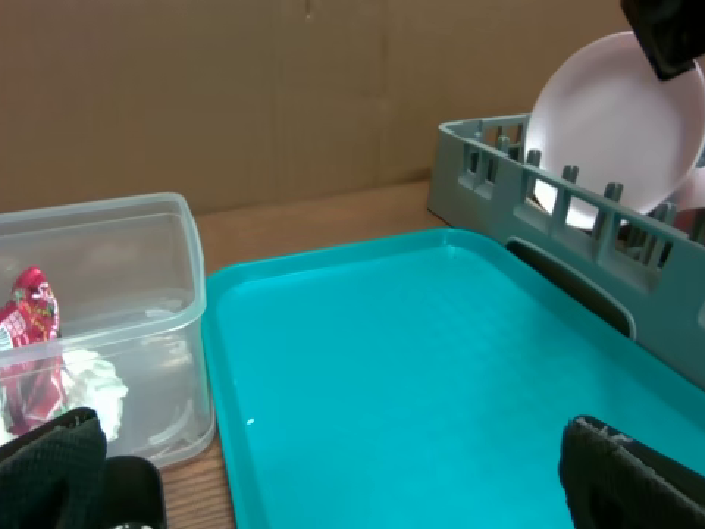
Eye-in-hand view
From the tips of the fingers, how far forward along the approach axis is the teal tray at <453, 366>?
I'd say 21.5 cm.
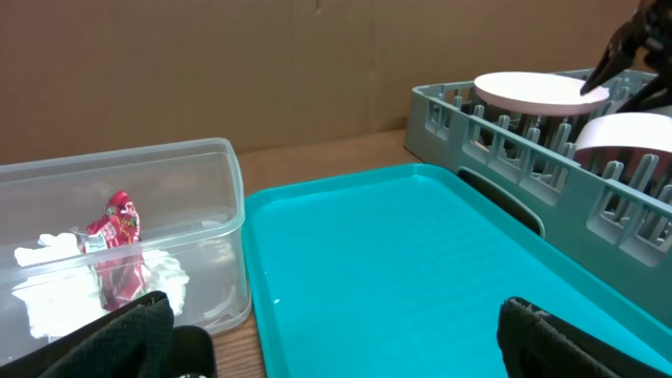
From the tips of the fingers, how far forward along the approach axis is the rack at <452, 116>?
I'd say 41.0 cm.
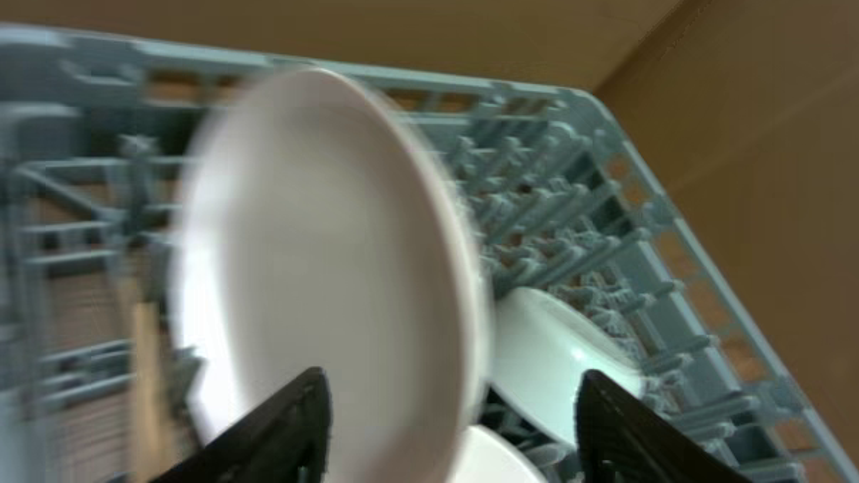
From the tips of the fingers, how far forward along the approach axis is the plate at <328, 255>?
I'd say 9.3 cm.
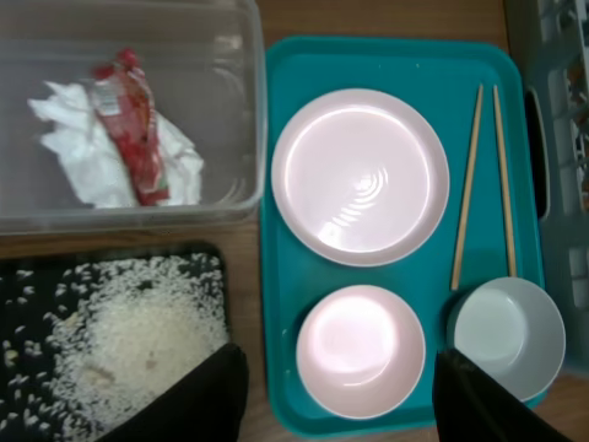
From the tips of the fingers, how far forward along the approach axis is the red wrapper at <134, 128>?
I'd say 28.9 cm.
